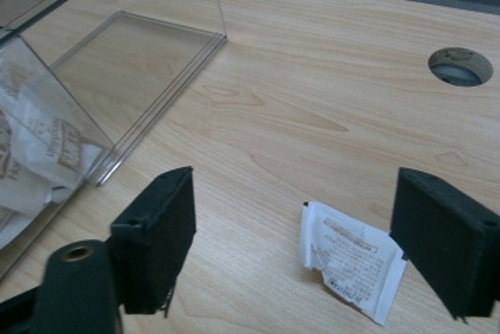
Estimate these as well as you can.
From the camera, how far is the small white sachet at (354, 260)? 171 mm.
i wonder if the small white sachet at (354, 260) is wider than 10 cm No.
